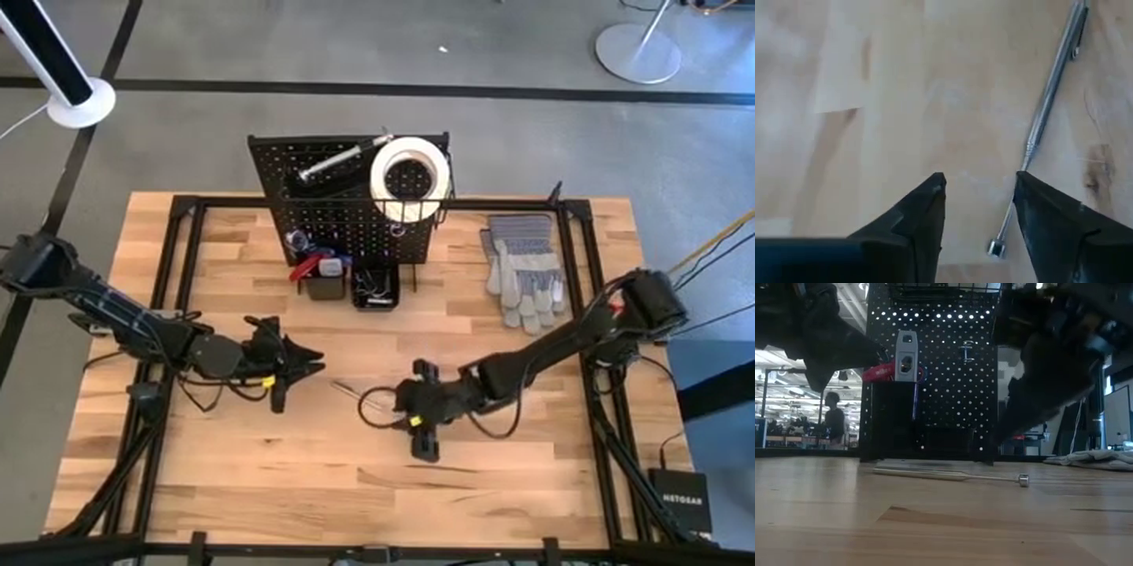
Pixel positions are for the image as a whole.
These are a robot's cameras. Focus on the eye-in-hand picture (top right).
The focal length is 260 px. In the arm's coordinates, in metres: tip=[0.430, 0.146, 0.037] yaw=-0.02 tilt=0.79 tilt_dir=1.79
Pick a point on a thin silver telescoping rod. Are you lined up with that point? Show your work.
Thin silver telescoping rod: pixel (1040, 118)
Going straight down, the gripper lands at: (989, 198)
Error right in the picture ~ 0.032 m
Error up in the picture ~ 0.046 m
Picture right, in the arm's axes = (cos(yaw), sin(yaw)) = (cos(-0.02), sin(-0.02)) = (1.000, -0.020)
Picture up, in the arm's axes = (-sin(yaw), cos(yaw)) = (0.020, 1.000)
Move = error right * picture right + error up * picture up = 0.032 * (1.000, -0.020) + 0.046 * (0.020, 1.000) = (0.033, 0.045) m
Goal = tip + move = (0.430, 0.146) + (0.033, 0.045) = (0.463, 0.191) m
Length of the move = sqrt(0.033**2 + 0.045**2) = 0.056 m
Lined up (within 0.02 m)? 0.056 >= 0.02, so no
